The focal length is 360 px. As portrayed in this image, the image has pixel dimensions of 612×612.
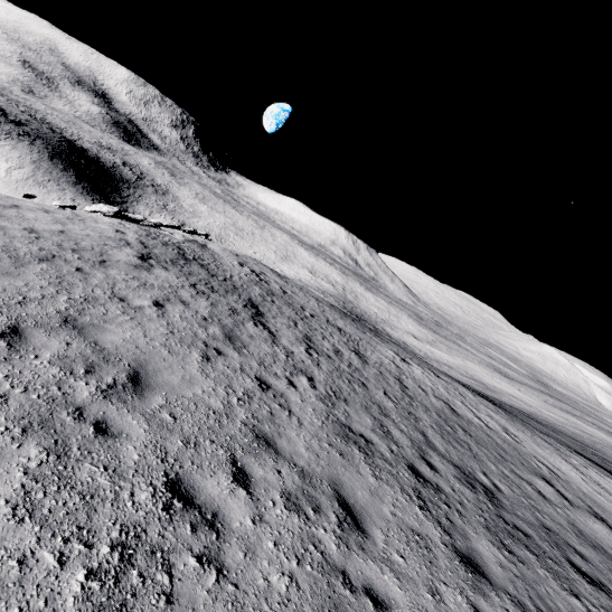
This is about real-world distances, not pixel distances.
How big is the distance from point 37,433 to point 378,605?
4.61m

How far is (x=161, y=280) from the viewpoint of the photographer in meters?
11.6

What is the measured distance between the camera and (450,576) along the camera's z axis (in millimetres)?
5631

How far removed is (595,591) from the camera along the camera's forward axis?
756 centimetres

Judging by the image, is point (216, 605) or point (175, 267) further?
point (175, 267)

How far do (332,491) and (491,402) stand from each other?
23912 mm

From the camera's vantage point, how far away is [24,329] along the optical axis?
229 inches

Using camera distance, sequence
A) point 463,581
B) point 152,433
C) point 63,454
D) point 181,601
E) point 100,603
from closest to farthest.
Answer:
point 100,603, point 181,601, point 63,454, point 152,433, point 463,581

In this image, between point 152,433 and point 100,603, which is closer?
point 100,603

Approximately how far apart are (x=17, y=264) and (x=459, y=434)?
13.9m

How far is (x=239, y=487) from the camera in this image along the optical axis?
200 inches

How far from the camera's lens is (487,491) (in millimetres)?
9437

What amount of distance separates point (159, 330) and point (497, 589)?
805cm

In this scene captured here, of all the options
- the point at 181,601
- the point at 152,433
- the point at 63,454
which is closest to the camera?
the point at 181,601

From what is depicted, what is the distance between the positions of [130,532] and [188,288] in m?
9.35

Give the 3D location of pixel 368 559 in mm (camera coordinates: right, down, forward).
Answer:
(885, 3583, 5074)

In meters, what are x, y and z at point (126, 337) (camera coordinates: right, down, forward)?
(-3.61, 0.64, 7.24)

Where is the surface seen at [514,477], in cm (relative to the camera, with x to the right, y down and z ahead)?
(676, 557, 1164)

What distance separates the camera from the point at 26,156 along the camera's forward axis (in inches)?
2482

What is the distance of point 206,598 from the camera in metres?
3.52

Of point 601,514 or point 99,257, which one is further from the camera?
point 601,514

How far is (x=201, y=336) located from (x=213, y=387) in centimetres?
233

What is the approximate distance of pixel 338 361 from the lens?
528 inches
